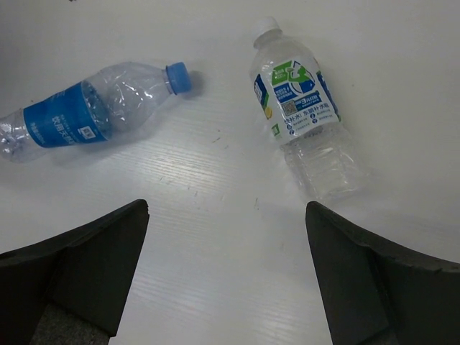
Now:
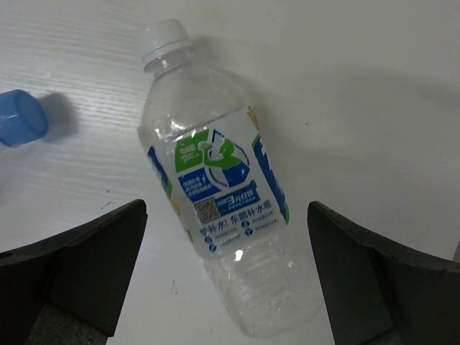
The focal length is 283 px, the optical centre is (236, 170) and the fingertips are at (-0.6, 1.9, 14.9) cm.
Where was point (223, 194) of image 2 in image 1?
[299, 97]
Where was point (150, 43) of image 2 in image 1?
[258, 27]
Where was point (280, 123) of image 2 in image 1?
[335, 86]
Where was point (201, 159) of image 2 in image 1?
[286, 78]
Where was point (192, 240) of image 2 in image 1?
[279, 131]
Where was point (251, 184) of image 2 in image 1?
[316, 92]
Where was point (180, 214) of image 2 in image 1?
[271, 116]
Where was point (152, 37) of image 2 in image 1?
[259, 23]
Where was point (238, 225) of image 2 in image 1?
[308, 116]
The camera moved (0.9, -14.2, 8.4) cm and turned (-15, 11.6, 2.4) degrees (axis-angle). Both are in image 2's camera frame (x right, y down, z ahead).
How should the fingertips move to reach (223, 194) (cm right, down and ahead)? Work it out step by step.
Same point in image 1: (299, 97)
Lens distortion: small
Corrected for the turn = (299, 97) rotated by (15, -11.6, -2.4) degrees = (239, 11)
Parallax in y = 11 - 194 = -183 px
Pixels from centre = 11 - 170 = -159 px
Depth = (focal length * move down - pixels from centre * move ahead) / parallax = (283 * (-14.2) - (-159) * 8.4) / (-183) = (-4018.6 - (-1335.6)) / (-183) = -2683 / (-183) = 14.7 cm
Right of the camera = (x - centre x) * depth / focal length = (223 - 236) * 14.7 / 283 = -0.7 cm
Down from the camera = (y - centre y) * depth / focal length = (194 - 170) * 14.7 / 283 = 1.2 cm
From the fingertips = (right, down, depth) - fingertips = (-0.7, 1.2, 14.7) - (-0.6, 1.9, 14.9) = (-0.1, -0.7, -0.2) cm
If I closed now, would that point be between the fingertips? yes
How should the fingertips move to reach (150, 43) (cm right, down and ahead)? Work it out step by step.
Same point in image 1: (258, 27)
Lens distortion: small
Corrected for the turn = (258, 27) rotated by (15, -11.6, -2.4) degrees = (190, -85)
Parallax in y = -85 - 43 = -128 px
Pixels from centre = -85 - 170 = -255 px
Depth = (focal length * move down - pixels from centre * move ahead) / parallax = (283 * (-14.2) - (-255) * 8.4) / (-128) = (-4018.6 - (-2142)) / (-128) = -1876.6 / (-128) = 14.7 cm
Right of the camera = (x - centre x) * depth / focal length = (150 - 236) * 14.7 / 283 = -4.5 cm
Down from the camera = (y - centre y) * depth / focal length = (43 - 170) * 14.7 / 283 = -6.6 cm
From the fingertips = (right, down, depth) - fingertips = (-4.5, -6.6, 14.7) - (-0.6, 1.9, 14.9) = (-3.9, -8.5, -0.2) cm
If I closed now, would that point be between the fingertips? no
